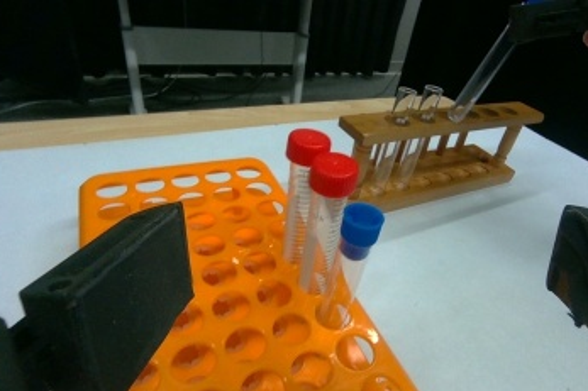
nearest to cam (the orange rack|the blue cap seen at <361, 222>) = the blue cap
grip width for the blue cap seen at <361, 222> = 15 mm
